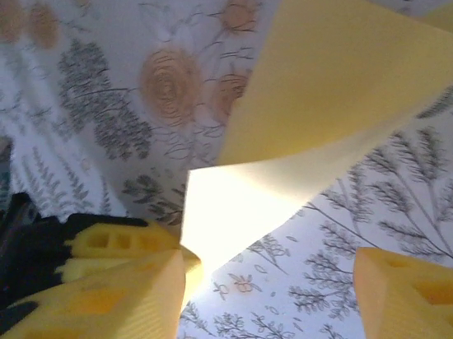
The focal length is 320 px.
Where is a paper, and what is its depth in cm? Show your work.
Location: (347, 69)
Opposite edges: (266, 44), (360, 159)
Apparent size = sqrt((360 - 266)**2 + (159 - 44)**2) = 149 px
Actual size ~ 6.2 cm
Depth = focal length * actual size / apparent size = 320 * 6.2 / 149 = 13.3 cm
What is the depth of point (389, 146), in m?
0.12
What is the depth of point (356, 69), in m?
0.12
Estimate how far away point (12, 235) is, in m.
0.15
